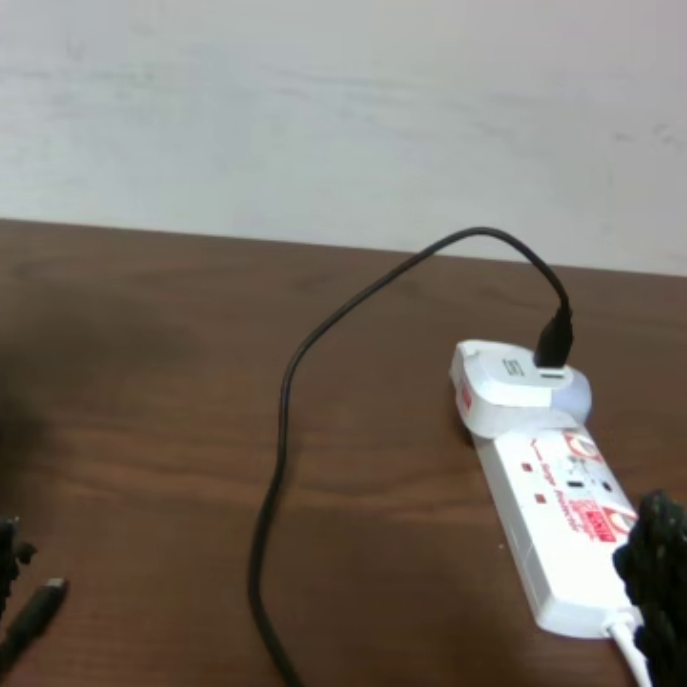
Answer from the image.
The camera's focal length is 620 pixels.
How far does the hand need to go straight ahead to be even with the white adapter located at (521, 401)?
8.9 inches.
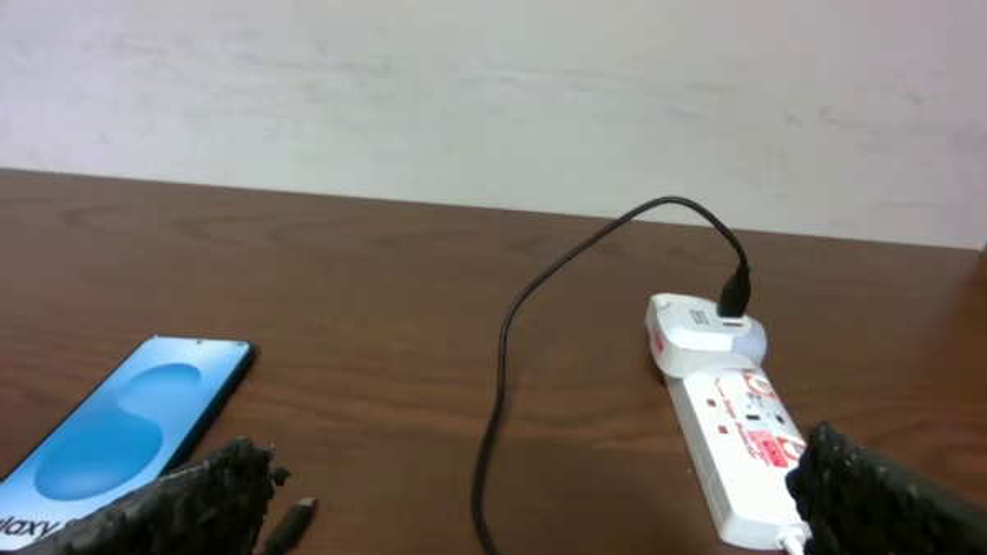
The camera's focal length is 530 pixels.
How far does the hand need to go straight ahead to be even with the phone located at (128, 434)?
6.1 inches.
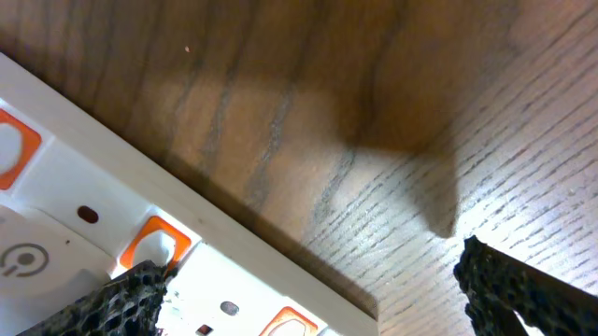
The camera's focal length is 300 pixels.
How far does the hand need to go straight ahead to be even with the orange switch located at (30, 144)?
0.4 inches.
